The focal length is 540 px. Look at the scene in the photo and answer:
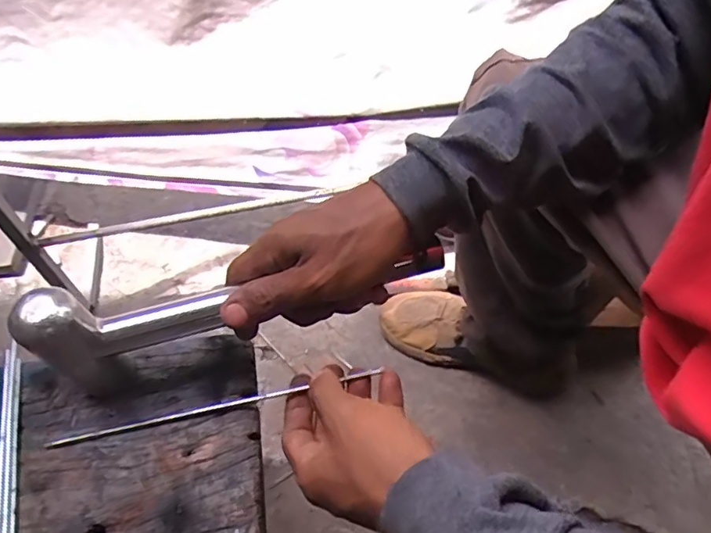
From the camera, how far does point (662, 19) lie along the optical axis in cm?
32.9

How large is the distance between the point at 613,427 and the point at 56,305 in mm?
718

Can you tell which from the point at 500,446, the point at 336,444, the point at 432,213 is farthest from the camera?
the point at 500,446

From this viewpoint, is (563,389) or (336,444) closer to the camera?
(336,444)

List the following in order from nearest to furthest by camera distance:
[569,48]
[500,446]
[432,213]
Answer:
1. [432,213]
2. [569,48]
3. [500,446]

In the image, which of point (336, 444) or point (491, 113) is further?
point (491, 113)

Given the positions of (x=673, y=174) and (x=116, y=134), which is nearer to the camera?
(x=673, y=174)

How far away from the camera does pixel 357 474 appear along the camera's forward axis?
0.278m

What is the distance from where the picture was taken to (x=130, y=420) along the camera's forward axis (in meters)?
0.356

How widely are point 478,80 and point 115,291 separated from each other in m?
0.684

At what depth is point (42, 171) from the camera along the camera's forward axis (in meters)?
0.854

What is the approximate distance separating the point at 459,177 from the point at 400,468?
16.4 centimetres

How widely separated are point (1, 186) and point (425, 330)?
73.4 cm

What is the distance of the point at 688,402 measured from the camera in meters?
0.252

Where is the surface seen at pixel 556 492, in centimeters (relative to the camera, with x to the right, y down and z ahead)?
(25.9, 29.3, 70.8)

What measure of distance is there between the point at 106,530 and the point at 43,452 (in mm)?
69

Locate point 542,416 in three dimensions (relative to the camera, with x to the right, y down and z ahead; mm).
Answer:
(258, 207, 757)

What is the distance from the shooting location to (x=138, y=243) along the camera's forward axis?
941 millimetres

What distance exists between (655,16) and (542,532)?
0.981 feet

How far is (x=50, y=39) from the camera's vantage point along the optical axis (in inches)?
30.58

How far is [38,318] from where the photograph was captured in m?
0.292

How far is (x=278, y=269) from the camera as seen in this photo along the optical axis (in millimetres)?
332

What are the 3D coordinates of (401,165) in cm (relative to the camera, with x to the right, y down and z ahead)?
(2.7, -6.0, 32.3)
